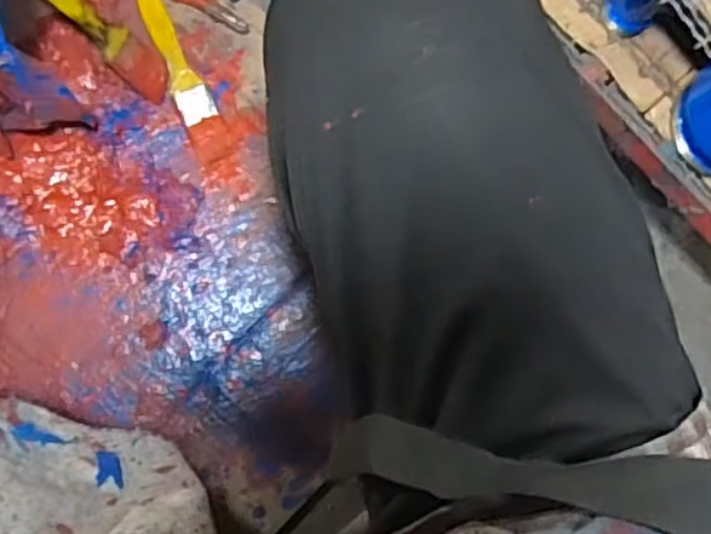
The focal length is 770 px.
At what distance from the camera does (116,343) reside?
0.675 metres

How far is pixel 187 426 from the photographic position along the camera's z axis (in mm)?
680

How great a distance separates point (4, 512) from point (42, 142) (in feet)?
1.325

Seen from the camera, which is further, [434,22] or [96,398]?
[96,398]

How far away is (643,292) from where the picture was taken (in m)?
0.333

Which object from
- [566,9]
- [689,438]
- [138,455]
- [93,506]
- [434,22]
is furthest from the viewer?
[566,9]

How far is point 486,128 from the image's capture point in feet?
0.999

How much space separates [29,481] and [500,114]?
0.981 ft

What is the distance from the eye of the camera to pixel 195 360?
2.243ft

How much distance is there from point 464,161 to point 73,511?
0.272 metres

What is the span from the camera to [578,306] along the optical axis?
31.1 centimetres

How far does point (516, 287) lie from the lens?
1.017 feet

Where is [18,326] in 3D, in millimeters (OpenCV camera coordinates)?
(-298, 53, 669)

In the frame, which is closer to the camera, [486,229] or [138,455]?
[486,229]

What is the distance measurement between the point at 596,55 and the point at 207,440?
46.2 centimetres

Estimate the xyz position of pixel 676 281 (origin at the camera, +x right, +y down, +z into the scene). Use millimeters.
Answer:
(307, 15, 753)

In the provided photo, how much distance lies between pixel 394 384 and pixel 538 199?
10.3 cm

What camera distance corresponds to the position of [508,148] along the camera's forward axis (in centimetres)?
30.6

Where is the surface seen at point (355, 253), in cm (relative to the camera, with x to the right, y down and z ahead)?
(0.0, -0.6, 33.5)

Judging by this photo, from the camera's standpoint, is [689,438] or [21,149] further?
[21,149]

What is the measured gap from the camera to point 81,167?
2.211 ft

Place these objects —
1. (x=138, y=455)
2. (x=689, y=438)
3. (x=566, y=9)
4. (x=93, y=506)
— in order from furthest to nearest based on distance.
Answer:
(x=566, y=9) > (x=138, y=455) > (x=93, y=506) > (x=689, y=438)
